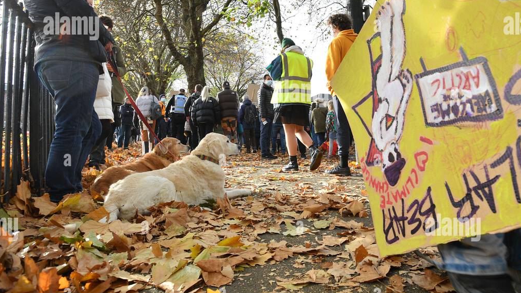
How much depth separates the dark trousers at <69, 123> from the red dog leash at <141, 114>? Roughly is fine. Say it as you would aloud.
Ninety-nine centimetres

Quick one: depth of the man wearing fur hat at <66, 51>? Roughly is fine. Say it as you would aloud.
Two hundred forty-eight centimetres

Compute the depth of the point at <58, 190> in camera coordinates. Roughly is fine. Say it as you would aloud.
Two hundred forty-nine centimetres

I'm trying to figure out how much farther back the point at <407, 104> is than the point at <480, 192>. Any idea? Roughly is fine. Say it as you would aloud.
Twenty-three centimetres

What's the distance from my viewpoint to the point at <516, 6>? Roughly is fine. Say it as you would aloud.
One hundred nine centimetres

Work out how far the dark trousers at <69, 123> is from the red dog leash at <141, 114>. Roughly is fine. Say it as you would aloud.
Ninety-nine centimetres

